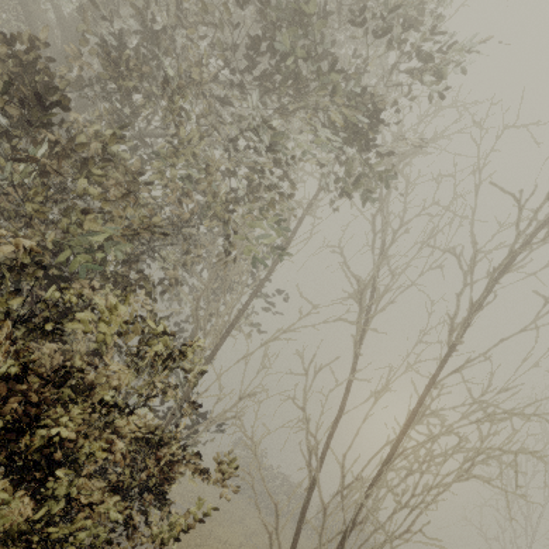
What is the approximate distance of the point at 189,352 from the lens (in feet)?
10.3

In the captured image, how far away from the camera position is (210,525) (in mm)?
16195

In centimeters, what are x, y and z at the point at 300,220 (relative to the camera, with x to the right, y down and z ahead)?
(53, -106, 922)

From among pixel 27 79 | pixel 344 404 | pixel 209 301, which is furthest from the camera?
pixel 209 301

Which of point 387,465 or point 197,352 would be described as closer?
point 387,465

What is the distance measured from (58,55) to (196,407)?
30.3 feet

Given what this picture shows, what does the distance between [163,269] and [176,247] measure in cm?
370

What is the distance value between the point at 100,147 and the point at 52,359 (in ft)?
8.63

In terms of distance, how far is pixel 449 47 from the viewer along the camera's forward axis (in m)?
6.59

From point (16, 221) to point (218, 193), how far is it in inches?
96.8

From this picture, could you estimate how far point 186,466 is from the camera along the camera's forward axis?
413 centimetres

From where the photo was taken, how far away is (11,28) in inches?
415

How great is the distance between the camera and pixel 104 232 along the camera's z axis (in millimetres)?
4953

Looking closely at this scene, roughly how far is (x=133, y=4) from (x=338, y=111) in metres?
3.47

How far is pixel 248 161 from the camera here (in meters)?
6.68

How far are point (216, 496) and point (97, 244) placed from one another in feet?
71.2

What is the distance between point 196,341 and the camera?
3.31 metres

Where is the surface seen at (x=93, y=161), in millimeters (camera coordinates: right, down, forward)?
(-1928, -1186, 4891)

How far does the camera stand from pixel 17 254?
4646 mm

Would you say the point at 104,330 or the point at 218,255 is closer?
the point at 104,330

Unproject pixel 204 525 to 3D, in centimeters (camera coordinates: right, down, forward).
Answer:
(-242, 878, 1513)

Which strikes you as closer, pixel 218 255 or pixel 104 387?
pixel 104 387

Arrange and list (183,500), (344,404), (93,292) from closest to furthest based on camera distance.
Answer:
(93,292), (344,404), (183,500)
